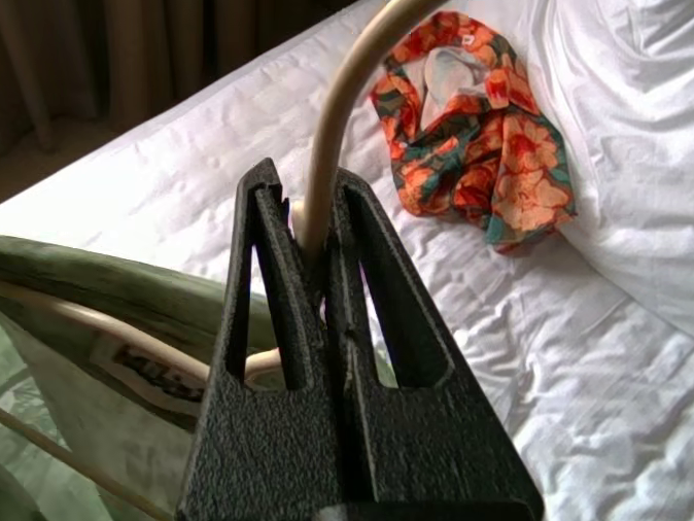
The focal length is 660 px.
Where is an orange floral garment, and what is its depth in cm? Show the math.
Pixel: (481, 169)
Edge pixels: (394, 174), (535, 101)
Apparent size = sqrt((535 - 394)^2 + (174 - 101)^2) = 159 px
Actual size: about 23.0 cm
Depth = focal length * actual size / apparent size = 660 * 23.0 / 159 = 95.5 cm
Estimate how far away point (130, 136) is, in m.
1.064
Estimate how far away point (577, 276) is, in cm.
91.9
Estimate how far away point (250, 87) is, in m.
1.131
